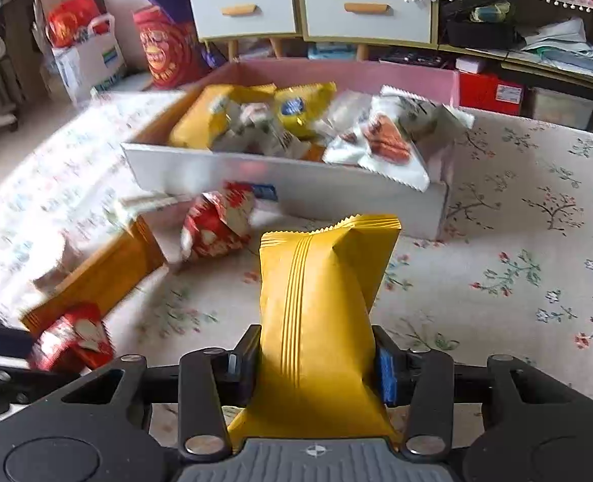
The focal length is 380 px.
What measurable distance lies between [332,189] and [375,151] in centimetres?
3.6

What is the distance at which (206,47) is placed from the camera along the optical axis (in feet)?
4.02

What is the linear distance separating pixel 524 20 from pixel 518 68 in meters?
0.15

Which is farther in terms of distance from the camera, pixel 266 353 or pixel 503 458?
pixel 266 353

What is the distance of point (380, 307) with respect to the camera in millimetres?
200

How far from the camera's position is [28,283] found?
25.8 cm

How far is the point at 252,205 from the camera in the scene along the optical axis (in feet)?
0.77

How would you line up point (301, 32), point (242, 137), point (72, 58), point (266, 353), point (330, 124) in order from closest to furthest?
point (266, 353) → point (242, 137) → point (330, 124) → point (301, 32) → point (72, 58)

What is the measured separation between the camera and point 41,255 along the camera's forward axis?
0.26 m

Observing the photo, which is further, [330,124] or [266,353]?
[330,124]

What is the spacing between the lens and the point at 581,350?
0.522 ft

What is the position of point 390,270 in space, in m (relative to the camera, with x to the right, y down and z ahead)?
(0.055, 0.017, 0.218)

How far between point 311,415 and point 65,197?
35.5 centimetres

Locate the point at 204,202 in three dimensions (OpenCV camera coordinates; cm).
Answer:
(-5.8, -2.4, 23.1)

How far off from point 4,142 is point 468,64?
205.5 centimetres

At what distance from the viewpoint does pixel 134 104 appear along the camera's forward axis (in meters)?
0.48

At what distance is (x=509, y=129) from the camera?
0.32 m

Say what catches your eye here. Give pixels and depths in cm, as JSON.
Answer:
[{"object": "yellow packet", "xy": [321, 291], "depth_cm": 12.0}]
